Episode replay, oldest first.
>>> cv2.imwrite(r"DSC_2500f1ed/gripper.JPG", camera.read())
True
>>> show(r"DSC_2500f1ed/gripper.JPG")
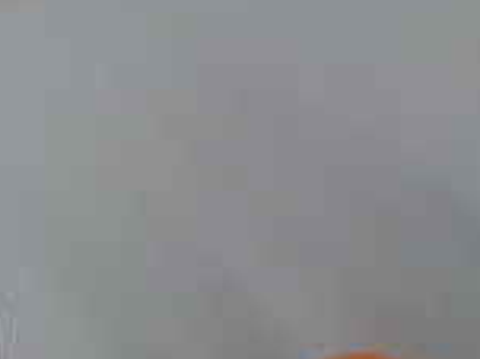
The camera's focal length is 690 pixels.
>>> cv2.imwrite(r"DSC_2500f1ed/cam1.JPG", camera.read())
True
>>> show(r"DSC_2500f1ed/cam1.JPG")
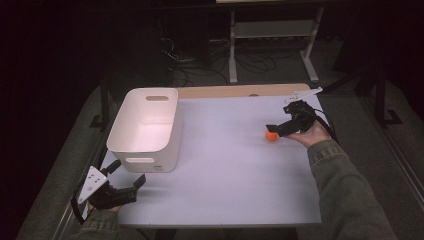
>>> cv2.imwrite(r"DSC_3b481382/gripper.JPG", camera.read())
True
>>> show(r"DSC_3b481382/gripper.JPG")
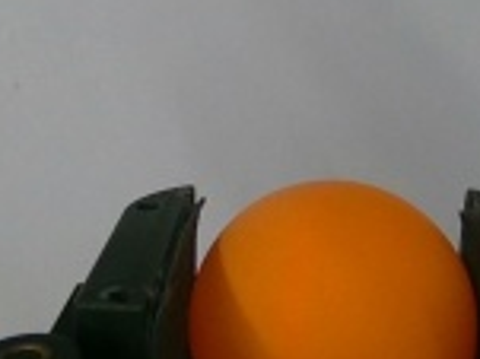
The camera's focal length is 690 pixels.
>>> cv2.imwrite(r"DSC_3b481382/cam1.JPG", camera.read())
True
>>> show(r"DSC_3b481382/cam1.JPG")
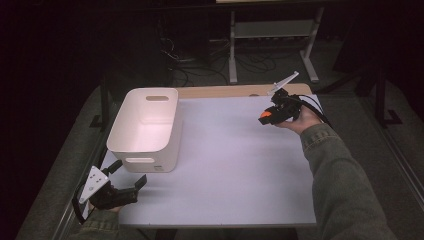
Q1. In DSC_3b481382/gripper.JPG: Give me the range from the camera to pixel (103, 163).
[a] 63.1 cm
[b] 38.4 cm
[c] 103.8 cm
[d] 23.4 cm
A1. [d] 23.4 cm

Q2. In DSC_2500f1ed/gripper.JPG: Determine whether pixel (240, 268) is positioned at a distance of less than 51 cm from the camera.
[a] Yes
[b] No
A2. [a] Yes

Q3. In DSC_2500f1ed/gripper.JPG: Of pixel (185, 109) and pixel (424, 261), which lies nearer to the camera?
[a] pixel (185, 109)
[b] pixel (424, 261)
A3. [b] pixel (424, 261)

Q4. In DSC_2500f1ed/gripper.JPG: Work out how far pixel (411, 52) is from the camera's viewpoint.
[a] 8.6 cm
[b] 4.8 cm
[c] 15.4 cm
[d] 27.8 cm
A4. [d] 27.8 cm

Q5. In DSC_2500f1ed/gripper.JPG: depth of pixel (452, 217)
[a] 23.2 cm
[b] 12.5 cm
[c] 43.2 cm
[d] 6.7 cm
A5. [a] 23.2 cm

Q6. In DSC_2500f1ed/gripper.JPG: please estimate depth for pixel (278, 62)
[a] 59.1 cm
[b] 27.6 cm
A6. [b] 27.6 cm

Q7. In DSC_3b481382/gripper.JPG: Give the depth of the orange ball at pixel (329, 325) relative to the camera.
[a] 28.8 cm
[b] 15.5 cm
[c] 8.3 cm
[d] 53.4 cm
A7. [c] 8.3 cm

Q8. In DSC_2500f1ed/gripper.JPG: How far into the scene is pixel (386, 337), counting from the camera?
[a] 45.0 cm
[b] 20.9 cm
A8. [b] 20.9 cm

